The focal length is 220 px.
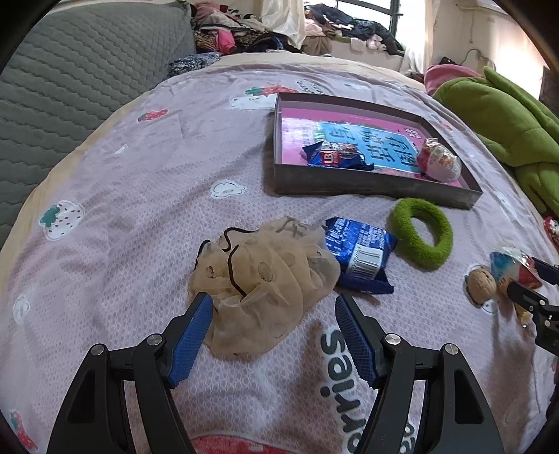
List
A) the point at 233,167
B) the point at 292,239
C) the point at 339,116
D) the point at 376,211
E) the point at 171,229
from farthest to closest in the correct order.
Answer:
the point at 339,116
the point at 233,167
the point at 376,211
the point at 171,229
the point at 292,239

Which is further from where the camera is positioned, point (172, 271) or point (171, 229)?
point (171, 229)

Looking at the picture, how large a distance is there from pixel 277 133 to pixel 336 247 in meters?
0.183

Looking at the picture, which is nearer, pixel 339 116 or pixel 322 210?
pixel 322 210

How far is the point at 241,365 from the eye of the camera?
11.5cm

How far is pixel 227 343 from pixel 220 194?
0.140 meters

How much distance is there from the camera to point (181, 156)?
0.242 m

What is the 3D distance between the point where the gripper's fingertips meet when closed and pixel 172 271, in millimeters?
82

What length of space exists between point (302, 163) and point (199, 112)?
24.1cm

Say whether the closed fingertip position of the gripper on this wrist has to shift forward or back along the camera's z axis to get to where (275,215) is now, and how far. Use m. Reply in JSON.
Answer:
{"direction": "forward", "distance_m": 0.062}

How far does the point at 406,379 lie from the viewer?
1.99 inches

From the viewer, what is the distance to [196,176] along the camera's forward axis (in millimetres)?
217

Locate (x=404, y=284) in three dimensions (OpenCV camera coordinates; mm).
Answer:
(103, 36, 150)

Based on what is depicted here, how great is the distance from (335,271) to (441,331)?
105 mm

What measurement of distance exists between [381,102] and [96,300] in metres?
0.622

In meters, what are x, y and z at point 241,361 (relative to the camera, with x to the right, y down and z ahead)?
(-0.021, 0.075, 0.117)

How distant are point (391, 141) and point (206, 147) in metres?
0.282

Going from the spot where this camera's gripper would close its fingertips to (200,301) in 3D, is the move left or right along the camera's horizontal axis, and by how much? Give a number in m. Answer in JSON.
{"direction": "left", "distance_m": 0.037}

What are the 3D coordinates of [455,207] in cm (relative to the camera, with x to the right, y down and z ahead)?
(24.2, -4.3, 21.5)

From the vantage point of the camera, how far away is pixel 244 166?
0.231 m

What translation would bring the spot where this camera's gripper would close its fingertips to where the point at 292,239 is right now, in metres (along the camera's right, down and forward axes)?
(0.010, -0.035, 0.000)

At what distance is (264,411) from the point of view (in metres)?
0.098

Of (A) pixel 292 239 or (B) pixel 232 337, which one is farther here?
(A) pixel 292 239

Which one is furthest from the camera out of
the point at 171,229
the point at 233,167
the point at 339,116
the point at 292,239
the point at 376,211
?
the point at 339,116

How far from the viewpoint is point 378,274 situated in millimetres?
136

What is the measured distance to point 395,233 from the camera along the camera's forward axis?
0.175 meters

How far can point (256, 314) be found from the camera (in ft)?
0.353
